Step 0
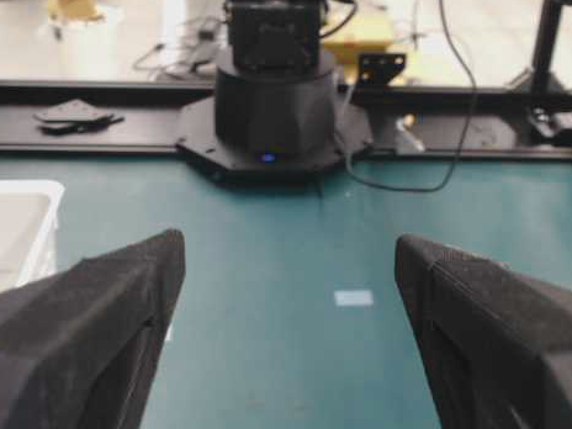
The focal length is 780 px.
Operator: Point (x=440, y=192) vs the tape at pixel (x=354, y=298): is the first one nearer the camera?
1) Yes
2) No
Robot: 2) No
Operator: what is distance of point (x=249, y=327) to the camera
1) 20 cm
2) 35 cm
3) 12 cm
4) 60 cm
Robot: 4) 60 cm
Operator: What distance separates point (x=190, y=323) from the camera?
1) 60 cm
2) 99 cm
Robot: 1) 60 cm
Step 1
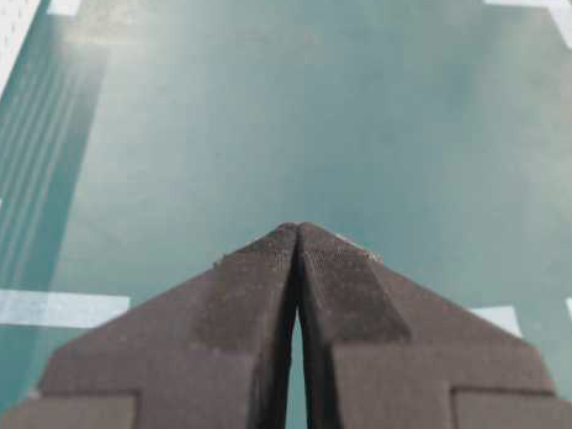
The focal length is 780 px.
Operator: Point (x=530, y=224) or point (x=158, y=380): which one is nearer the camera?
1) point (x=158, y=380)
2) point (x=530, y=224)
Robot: 1) point (x=158, y=380)
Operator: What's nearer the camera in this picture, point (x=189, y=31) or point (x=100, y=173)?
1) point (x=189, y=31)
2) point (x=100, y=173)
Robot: 2) point (x=100, y=173)
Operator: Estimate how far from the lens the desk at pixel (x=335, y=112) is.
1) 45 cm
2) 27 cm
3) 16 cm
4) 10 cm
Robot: 1) 45 cm
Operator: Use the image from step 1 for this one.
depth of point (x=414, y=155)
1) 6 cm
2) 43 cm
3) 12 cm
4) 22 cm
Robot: 2) 43 cm
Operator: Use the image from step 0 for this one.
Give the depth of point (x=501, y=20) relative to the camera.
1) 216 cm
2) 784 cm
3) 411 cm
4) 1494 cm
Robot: 3) 411 cm
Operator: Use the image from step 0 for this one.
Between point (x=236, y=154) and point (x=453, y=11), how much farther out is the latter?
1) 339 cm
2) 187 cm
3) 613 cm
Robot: 1) 339 cm
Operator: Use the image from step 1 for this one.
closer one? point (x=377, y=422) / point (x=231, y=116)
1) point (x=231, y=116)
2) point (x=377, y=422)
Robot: 2) point (x=377, y=422)
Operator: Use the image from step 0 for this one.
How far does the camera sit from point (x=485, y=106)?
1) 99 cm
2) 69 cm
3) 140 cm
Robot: 1) 99 cm
